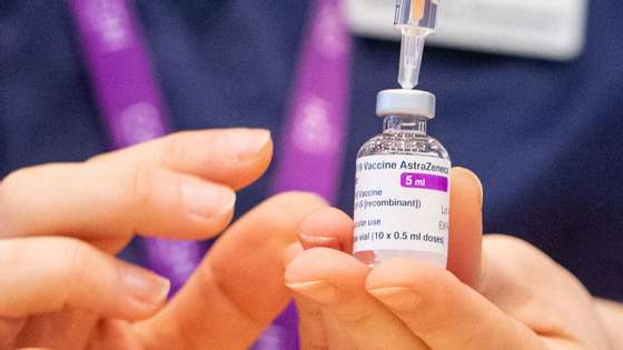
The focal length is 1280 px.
Work out how far the point at (126, 198) is from the vaccine vial at (403, 186). Use inches.
Answer:
3.0
Say which is more distant from the camera: the point at (413, 160) or the point at (237, 179).
Answer:
point at (237, 179)
Estimate the camera's range to the vaccine vial at (403, 186). Use inches.
Answer:
11.4
Camera-to-point at (126, 203) range (inches)?
Answer:
12.8
From this vantage point, how far off is the grey vial cap at (405, 103) (inches)?
Answer:
11.7
Less than 20 inches between the lens and the point at (126, 198)? (Y/N)
Answer:
Y.
